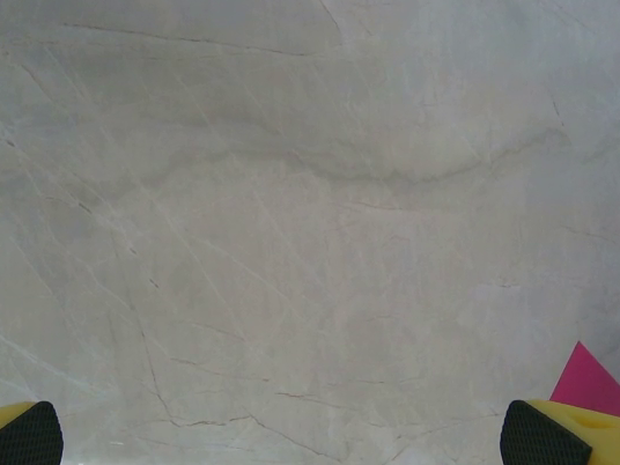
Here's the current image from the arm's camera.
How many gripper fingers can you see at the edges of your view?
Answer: Two.
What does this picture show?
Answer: It shows a mostly bare, veined stone-like surface with a bit of something pink at one edge and the tips of my gripper in the lower corners.
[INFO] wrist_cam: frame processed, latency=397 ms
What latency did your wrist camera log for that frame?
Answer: The logged latency was 397 ms.
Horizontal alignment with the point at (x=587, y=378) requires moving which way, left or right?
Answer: Right, as far as I can tell.
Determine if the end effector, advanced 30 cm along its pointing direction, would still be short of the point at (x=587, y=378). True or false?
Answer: false
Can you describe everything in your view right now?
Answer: I'm looking at a greyish-beige marble-like surface with darker veins and thin cracks running across it. A bright pink, pointed shape pokes in at the lower right edge. My yellow and black gripper fingers show in the two bottom corners.
